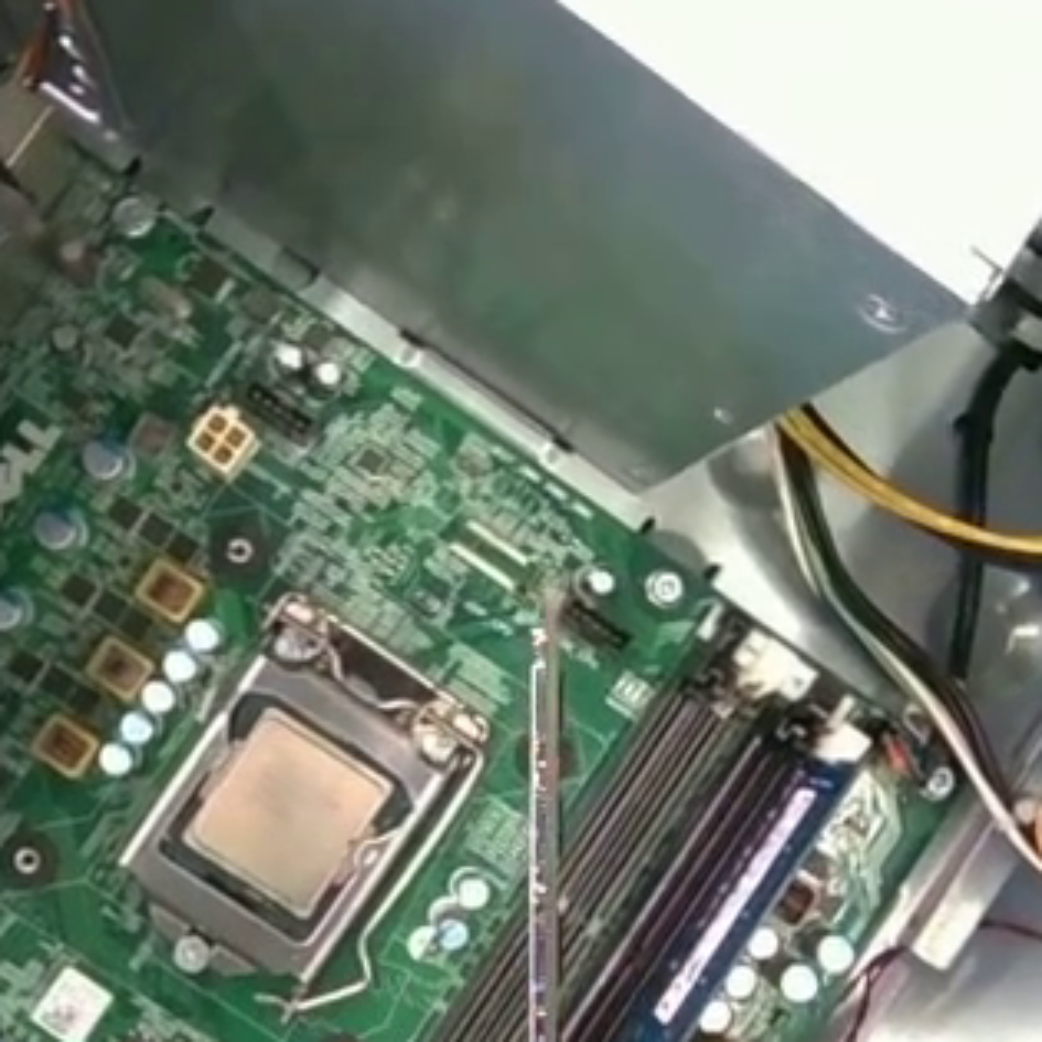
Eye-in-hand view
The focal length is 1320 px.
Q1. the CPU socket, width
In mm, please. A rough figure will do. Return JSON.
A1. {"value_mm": 49}

